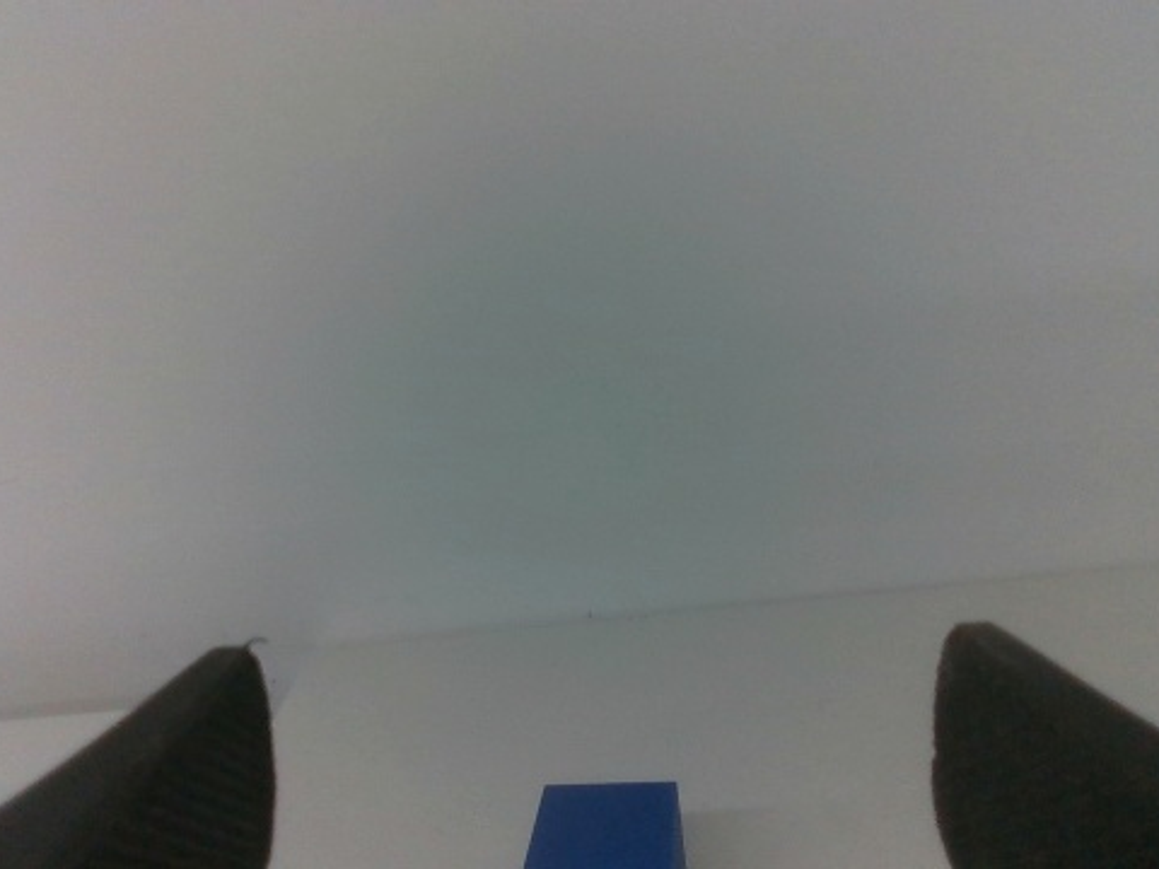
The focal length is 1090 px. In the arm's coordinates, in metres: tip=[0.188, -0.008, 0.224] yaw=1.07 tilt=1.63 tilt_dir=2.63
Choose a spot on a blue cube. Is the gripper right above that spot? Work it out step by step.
Blue cube: pixel (607, 829)
Spot straight below the gripper: below the picture
Offset right in the picture ≈ -0.006 m
Offset up in the picture ≈ 0.219 m
Picture right, in the arm's axes = (cos(yaw), sin(yaw)) = (cos(1.07), sin(1.07)) = (0.480, 0.877)
Picture up, in the arm's axes = (-sin(yaw), cos(yaw)) = (-0.877, 0.480)
Move = offset right · picture right + offset up · picture up = -0.006 · (0.480, 0.877) + 0.219 · (-0.877, 0.480) = (-0.195, 0.100) m
New position = tip + move = (0.188, -0.008) + (-0.195, 0.100) = (-0.007, 0.092) m
Length of the move = √((-0.195)² + 0.100²) = 0.219 m
Lined up (within 0.02 m)? 0.219 ≥ 0.02, so no
